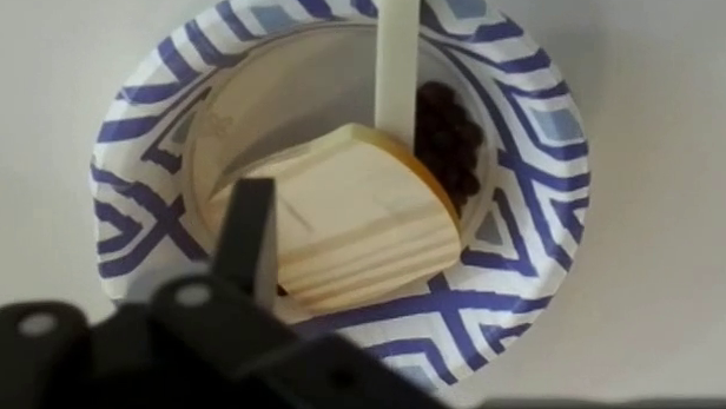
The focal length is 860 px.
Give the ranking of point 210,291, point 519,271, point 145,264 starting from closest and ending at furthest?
point 210,291 → point 145,264 → point 519,271

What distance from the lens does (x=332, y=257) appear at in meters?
0.28

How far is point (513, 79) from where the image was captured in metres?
0.25

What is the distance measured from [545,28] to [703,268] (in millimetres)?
120

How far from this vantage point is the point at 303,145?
0.26 m

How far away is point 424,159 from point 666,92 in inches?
3.39

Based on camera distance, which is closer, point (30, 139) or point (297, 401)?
point (297, 401)

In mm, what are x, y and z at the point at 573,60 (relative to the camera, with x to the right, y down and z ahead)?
(69, -47, 282)

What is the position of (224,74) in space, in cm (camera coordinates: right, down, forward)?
(-4.3, -4.0, 26.1)

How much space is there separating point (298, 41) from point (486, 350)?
0.12 metres

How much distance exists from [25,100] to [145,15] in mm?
46

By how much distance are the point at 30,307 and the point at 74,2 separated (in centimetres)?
16.2

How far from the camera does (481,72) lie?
255mm

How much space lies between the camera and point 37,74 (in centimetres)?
25.7

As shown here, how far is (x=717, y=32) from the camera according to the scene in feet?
0.93

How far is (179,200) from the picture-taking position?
278 millimetres

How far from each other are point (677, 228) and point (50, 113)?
222 mm

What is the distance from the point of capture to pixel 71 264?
290 mm

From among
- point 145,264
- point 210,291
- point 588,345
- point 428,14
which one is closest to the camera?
point 210,291

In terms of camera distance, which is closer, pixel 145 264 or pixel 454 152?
pixel 145 264

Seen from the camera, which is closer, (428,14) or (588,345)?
(428,14)

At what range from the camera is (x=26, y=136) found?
26.6 cm

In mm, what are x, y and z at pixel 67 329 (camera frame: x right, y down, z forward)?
(-37, 15, 108)
